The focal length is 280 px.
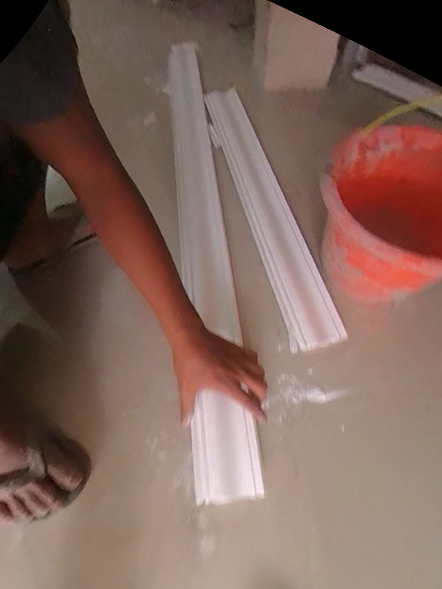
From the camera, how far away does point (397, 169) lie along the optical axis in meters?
0.55

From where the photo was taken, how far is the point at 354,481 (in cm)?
40.5

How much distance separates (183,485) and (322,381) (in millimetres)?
255

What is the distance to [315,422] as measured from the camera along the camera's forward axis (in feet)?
1.43

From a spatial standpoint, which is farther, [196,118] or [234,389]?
[196,118]

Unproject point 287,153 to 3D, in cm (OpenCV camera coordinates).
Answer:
(21.1, -45.0, 90.3)

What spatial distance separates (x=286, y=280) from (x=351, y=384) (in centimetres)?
21.0

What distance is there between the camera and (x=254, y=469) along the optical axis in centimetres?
38.5

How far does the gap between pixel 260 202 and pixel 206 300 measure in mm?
267

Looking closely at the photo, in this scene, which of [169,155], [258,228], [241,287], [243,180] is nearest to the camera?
[241,287]

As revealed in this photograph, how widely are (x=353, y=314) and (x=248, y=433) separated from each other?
13.00 inches

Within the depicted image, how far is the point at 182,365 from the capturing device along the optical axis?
0.40 metres

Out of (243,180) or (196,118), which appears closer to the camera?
(243,180)

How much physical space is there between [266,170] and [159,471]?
0.65m

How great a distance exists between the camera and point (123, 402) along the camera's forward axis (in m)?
0.46

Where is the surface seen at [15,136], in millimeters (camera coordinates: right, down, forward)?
(-221, -169, 305)

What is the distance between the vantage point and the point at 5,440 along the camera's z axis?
0.37 m

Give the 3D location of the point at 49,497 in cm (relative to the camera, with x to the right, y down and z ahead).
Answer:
(-22.0, 26.0, 36.5)

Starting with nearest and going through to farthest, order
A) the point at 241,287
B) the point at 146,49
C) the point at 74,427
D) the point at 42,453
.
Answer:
1. the point at 42,453
2. the point at 74,427
3. the point at 241,287
4. the point at 146,49

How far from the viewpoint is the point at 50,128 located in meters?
0.31

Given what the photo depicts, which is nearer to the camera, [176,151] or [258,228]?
[258,228]

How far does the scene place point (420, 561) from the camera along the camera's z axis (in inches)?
14.09

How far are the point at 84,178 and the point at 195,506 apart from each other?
44.4 centimetres
